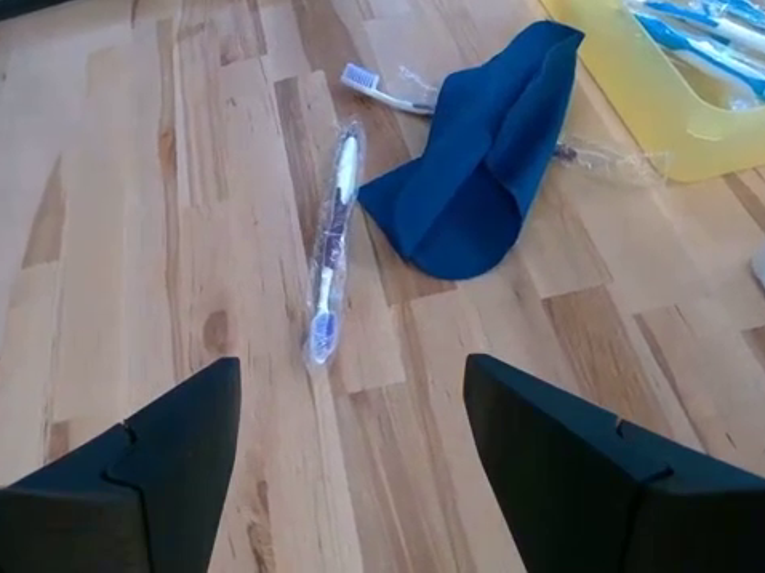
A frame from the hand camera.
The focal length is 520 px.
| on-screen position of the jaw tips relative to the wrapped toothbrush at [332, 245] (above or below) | Below |
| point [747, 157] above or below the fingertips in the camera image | Above |
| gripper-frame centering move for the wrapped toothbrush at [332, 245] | 0.2 cm right, 3.9 cm down |
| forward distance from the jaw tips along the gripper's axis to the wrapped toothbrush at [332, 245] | 22.9 cm |
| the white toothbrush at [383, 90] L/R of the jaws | Right |
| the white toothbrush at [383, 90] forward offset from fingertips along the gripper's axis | 34.6 cm |
